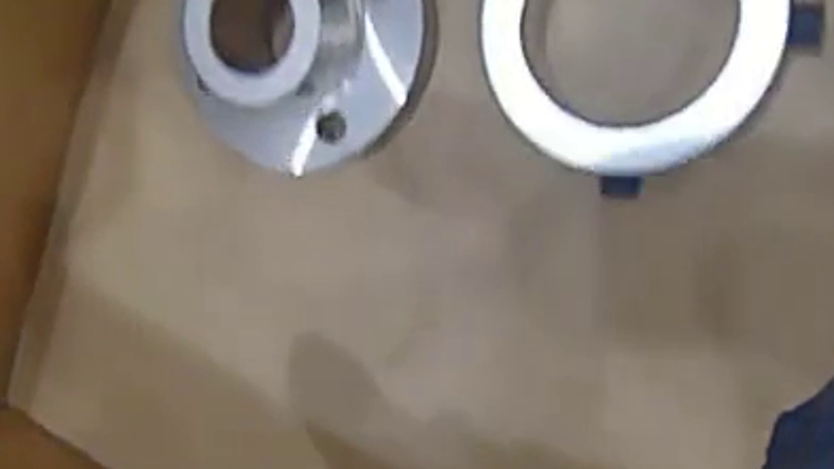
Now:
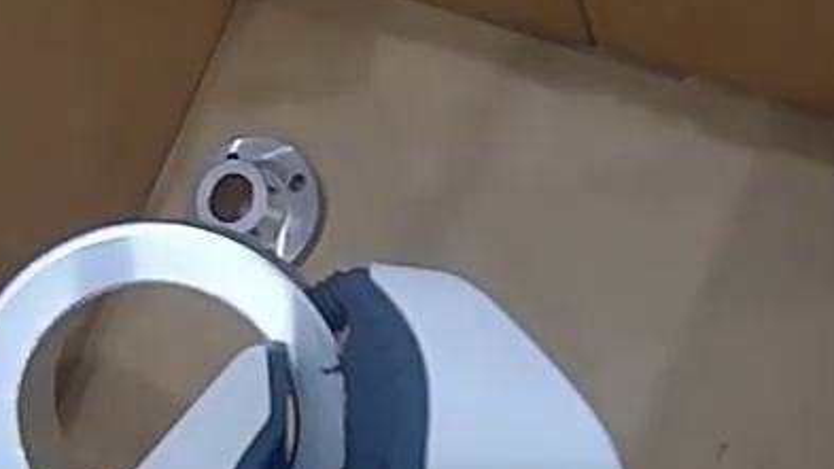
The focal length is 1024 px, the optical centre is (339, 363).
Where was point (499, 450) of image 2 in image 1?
moved
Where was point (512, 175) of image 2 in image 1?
out of view
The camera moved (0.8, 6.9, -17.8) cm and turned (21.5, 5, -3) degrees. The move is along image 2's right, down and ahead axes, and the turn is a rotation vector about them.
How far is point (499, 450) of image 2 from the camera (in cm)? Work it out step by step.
Match in image 1: it moved, so can't triangulate
Estimated depth: about 10.0 cm
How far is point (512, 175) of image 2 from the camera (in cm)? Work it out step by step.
Match in image 1: out of view, so can't triangulate
Estimated depth: about 35.6 cm
